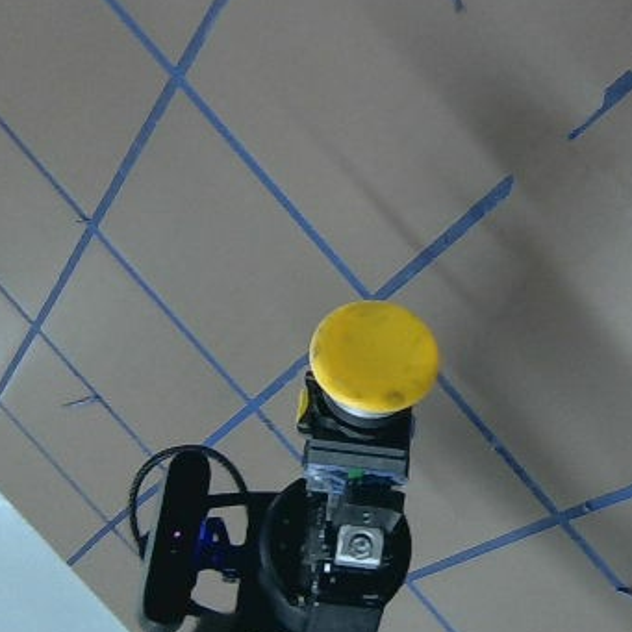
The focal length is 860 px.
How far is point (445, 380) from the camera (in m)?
0.703
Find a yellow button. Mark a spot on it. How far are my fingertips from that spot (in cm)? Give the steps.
Where the fingertips would meet: pixel (505, 629), depth ≈ 16.0 cm
Yellow button: pixel (373, 353), depth ≈ 46.5 cm
Ahead = object depth − fingertip depth = 46.5 − 16.0 = 30.5 cm
Right of the fingertips ≈ -4.8 cm
Down from the fingertips ≈ -4.0 cm
Distance = √(ahead² + right² + down²) = √(30.5² + (-4.8)² + (-4.0)²) = 31.1 cm
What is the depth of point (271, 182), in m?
0.689
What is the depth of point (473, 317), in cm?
65.3
